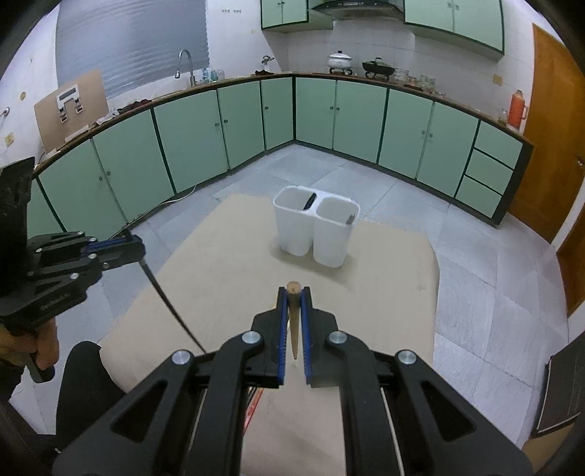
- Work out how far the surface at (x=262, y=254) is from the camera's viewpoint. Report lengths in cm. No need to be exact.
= 48
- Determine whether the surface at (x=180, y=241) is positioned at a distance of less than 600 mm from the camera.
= no
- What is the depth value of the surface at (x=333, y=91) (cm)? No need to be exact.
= 164
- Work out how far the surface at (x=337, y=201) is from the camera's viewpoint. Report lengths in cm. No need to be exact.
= 42
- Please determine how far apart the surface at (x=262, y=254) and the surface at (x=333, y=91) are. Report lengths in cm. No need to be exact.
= 181
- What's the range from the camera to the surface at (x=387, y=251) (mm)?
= 480
